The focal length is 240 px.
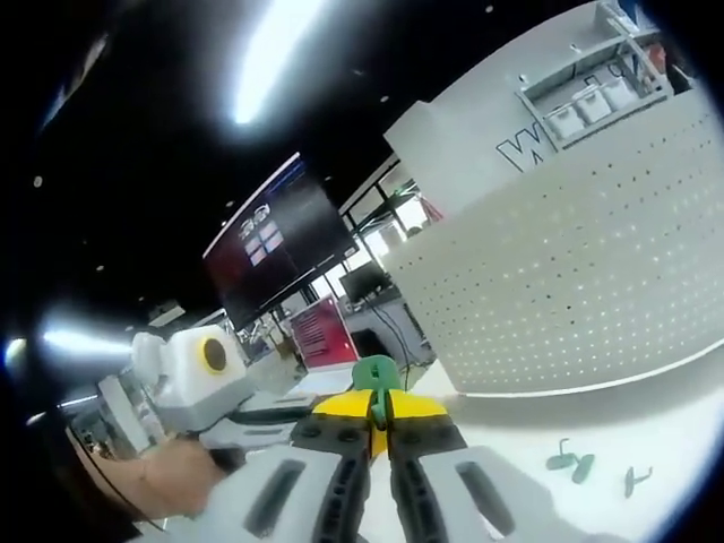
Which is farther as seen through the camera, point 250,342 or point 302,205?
point 250,342

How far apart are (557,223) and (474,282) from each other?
0.162 m

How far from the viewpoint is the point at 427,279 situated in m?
0.421

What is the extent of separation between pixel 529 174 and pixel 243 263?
0.831 meters

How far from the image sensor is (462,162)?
7.921 feet

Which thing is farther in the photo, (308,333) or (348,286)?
(348,286)

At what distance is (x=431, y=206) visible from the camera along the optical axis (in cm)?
274.5

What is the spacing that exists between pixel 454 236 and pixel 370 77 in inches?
93.14

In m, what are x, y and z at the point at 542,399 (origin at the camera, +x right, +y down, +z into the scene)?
(0.308, 0.226, 0.323)

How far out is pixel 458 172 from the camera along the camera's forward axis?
8.161 feet

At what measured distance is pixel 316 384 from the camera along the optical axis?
772 millimetres

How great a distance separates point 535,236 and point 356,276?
2900mm

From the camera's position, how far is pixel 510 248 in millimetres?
292

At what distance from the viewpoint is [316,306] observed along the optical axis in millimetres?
804

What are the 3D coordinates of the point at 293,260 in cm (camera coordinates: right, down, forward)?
(-24.6, -5.2, 68.4)

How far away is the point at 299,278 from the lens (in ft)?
2.274

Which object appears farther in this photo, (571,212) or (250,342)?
(250,342)

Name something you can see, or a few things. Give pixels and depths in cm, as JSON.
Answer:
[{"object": "pegboard", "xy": [577, 272], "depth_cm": 23.3}, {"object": "green hook", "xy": [375, 377], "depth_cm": 12.4}]
